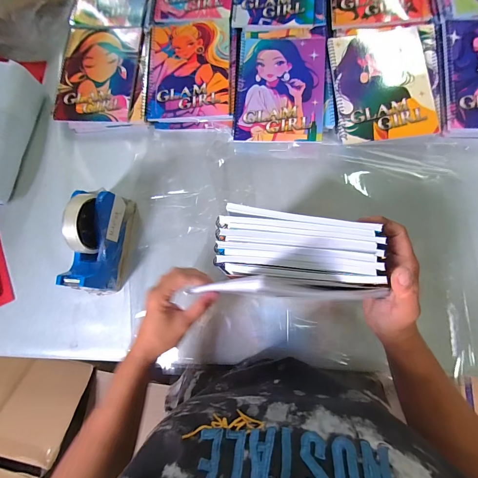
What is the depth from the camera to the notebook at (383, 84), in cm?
46.7
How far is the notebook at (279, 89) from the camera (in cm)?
48.4
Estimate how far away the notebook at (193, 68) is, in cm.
51.0
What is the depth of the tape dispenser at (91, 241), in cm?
44.0
